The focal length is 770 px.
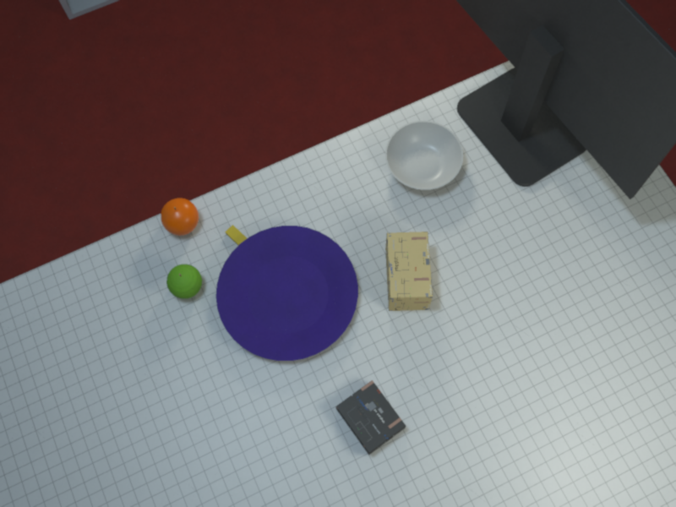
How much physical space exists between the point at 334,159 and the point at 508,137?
330 millimetres

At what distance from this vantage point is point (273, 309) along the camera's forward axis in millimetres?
1350

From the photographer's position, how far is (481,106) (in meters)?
1.477

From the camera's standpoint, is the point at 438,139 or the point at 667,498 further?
the point at 438,139

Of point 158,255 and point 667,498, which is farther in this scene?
point 158,255

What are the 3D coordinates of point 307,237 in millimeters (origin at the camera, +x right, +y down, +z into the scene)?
(-55, -30, 1383)

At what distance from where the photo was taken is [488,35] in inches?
54.51

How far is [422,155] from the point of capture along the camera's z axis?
145.0 cm

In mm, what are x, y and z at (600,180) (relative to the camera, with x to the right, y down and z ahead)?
(485, -135, 1426)

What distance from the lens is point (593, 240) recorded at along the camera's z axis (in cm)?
138.4

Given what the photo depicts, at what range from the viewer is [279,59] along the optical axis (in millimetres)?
2495

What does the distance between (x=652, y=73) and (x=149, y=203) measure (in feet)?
5.318

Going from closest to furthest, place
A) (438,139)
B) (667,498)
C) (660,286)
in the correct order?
1. (667,498)
2. (660,286)
3. (438,139)

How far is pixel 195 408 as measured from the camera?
1.296 m

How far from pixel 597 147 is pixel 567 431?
1.540 feet

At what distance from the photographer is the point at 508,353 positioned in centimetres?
131.5

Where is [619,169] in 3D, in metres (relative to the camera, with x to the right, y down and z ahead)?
(0.456, -0.136, 1.248)

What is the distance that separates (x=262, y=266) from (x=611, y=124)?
24.80 inches

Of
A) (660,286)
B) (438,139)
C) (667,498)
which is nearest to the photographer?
(667,498)

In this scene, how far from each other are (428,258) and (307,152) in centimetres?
33.4

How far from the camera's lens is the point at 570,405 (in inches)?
50.43

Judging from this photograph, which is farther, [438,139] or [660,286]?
[438,139]

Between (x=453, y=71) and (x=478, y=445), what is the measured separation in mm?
1503
